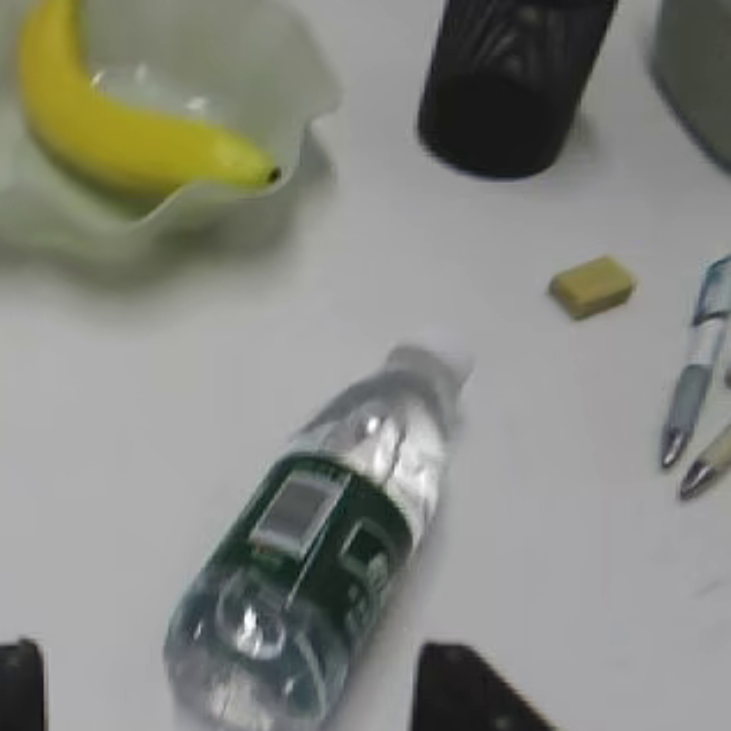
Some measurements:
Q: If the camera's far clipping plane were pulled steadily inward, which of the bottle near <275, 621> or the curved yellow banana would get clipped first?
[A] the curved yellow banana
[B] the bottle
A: [A]
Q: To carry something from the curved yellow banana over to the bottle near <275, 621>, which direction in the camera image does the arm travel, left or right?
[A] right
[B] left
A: [A]
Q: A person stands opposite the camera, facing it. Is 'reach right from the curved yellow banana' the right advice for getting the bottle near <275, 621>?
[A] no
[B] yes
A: [A]
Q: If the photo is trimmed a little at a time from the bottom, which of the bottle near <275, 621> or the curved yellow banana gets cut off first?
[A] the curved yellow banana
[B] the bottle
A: [B]
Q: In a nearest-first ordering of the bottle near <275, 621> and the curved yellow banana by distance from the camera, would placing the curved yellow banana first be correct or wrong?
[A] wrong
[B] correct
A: [A]
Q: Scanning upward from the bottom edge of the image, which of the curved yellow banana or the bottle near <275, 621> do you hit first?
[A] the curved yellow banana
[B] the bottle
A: [B]
